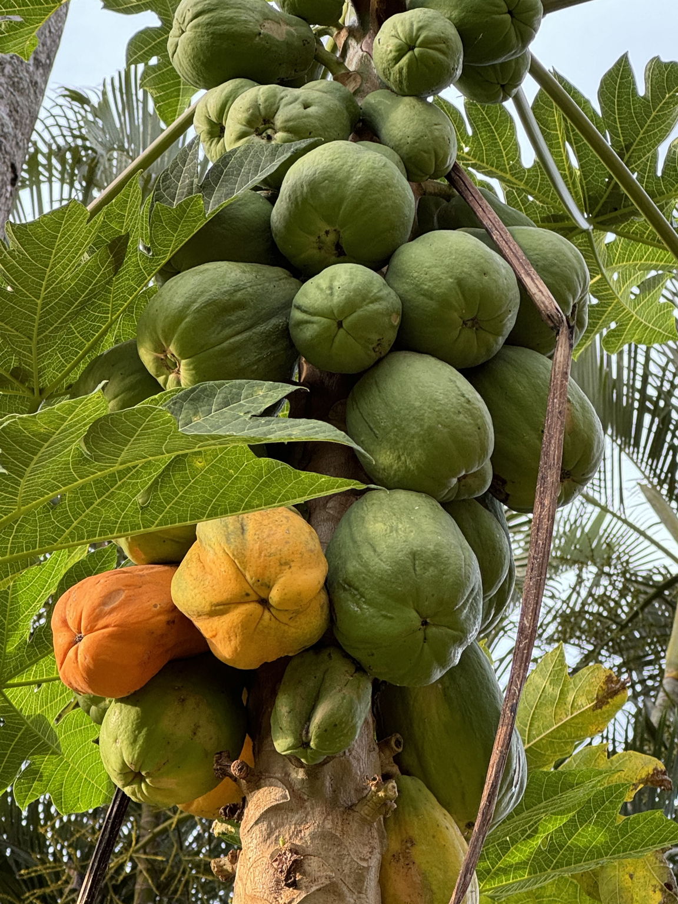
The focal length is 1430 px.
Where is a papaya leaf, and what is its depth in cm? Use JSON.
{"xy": [243, 414], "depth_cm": 114.2}
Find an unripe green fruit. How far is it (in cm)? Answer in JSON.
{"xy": [418, 424], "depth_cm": 125.1}
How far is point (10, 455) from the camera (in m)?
1.146
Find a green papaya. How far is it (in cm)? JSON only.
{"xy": [403, 588], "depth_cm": 118.3}
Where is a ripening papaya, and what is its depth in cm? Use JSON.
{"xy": [455, 737], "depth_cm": 126.8}
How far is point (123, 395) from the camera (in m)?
1.381
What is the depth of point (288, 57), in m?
1.534
